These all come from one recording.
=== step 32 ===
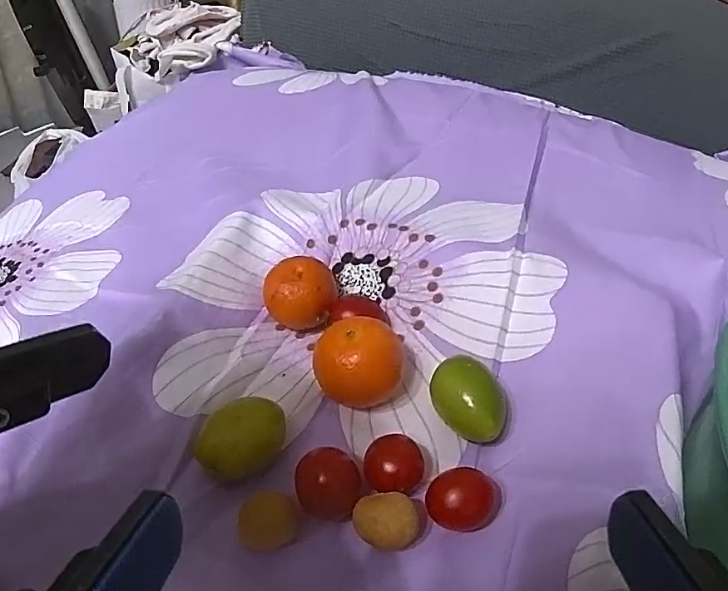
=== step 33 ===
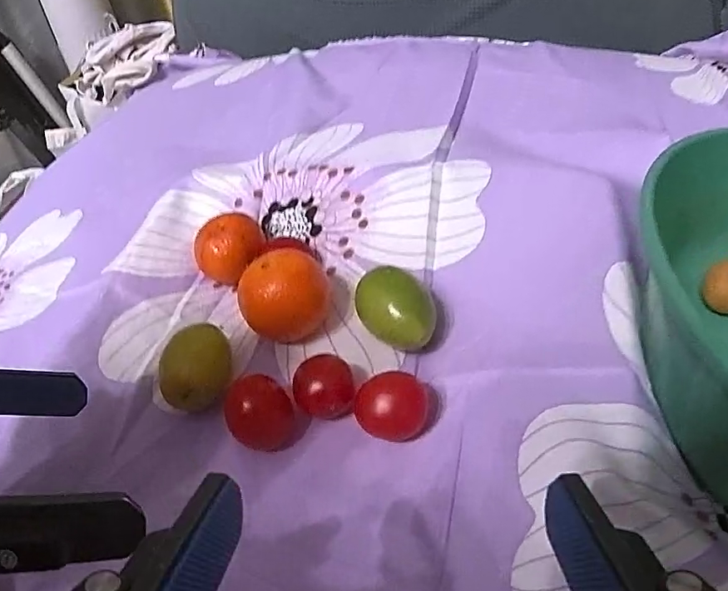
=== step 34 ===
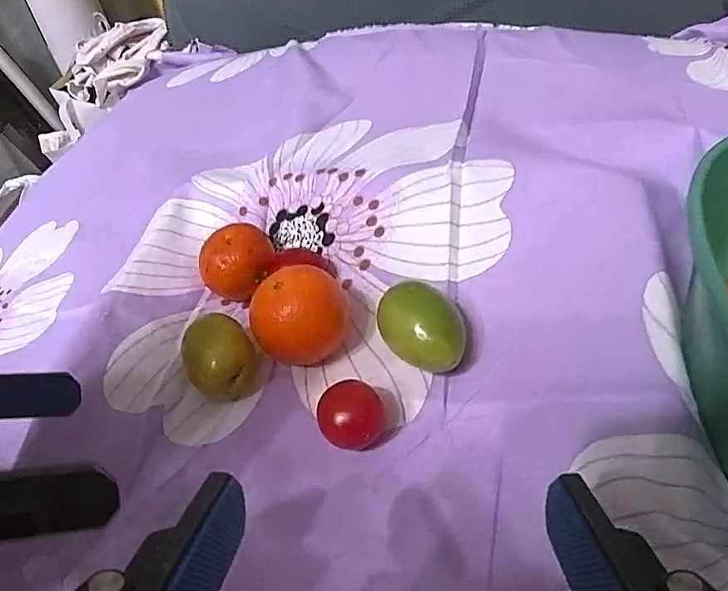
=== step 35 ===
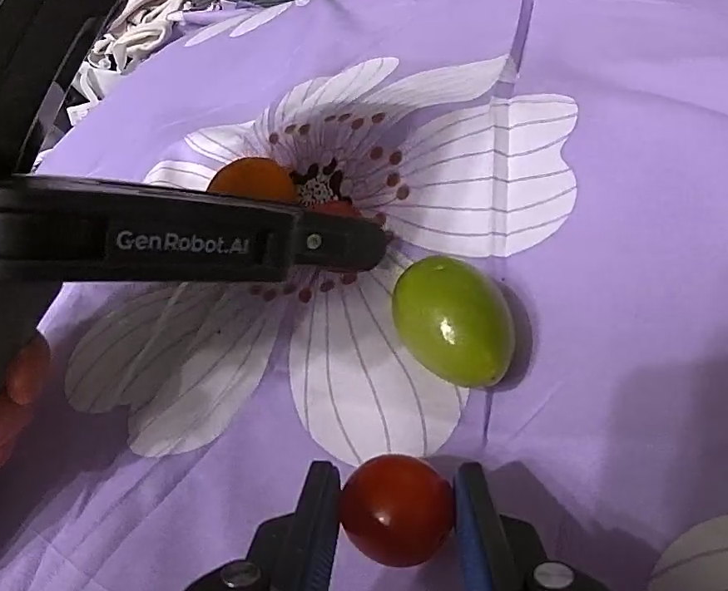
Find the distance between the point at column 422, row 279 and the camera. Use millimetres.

Approximately 148 mm

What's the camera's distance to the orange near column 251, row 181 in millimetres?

Approximately 197 mm

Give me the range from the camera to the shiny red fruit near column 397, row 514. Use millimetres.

Approximately 103 mm

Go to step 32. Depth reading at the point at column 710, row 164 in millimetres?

Approximately 439 mm

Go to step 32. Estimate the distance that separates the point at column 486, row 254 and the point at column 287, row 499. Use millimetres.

Approximately 176 mm

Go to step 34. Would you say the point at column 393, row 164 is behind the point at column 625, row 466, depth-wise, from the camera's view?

Yes

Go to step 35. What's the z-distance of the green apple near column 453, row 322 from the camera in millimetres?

Approximately 137 mm

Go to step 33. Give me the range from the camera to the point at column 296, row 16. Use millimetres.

Approximately 618 mm

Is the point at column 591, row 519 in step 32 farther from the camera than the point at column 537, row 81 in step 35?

No

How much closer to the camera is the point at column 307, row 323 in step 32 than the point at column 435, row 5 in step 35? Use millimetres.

73 mm

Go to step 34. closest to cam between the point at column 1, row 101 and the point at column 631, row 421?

The point at column 631, row 421

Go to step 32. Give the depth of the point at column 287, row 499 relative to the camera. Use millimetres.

Approximately 201 mm

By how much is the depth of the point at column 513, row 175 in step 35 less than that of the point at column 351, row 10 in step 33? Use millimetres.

413 mm

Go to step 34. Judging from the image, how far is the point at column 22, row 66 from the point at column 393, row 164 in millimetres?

Approximately 1557 mm

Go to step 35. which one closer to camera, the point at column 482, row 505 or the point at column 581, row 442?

The point at column 482, row 505

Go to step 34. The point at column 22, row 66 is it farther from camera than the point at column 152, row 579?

Yes

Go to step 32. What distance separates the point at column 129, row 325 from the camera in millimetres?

Approximately 269 mm

